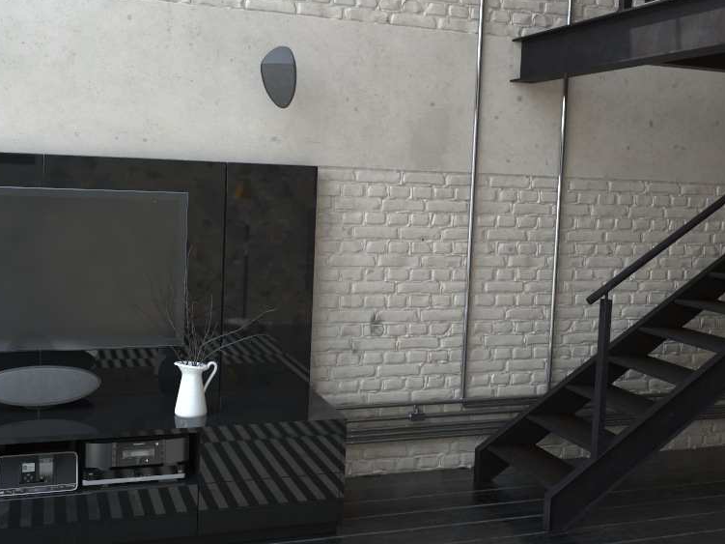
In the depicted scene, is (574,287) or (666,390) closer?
(574,287)

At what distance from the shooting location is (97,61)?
161 inches

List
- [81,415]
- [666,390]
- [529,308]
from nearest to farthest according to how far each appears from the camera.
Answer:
[81,415] → [529,308] → [666,390]

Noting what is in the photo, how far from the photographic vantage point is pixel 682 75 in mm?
5300

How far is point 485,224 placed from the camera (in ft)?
16.2

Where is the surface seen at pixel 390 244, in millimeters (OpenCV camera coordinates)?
(155, -151, 4753)

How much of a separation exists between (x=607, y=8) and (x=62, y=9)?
310cm

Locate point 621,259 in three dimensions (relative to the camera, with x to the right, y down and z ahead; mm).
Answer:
(1595, -79, 5308)

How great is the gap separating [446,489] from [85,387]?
201 centimetres

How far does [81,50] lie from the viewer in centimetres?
406

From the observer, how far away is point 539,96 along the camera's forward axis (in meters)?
4.97

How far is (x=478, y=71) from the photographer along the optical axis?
4.79 m

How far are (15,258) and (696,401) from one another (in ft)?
11.3

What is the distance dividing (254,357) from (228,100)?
4.36 feet

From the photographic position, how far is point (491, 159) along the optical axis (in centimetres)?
491

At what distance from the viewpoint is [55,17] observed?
400cm

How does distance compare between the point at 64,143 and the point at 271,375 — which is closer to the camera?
the point at 64,143

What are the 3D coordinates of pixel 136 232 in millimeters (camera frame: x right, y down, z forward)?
(-1092, -192, 4103)

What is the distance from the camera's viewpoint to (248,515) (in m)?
3.91

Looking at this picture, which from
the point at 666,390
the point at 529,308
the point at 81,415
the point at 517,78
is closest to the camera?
the point at 81,415

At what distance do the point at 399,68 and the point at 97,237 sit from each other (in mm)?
1847

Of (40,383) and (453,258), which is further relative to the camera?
(453,258)

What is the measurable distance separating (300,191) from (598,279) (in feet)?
6.57
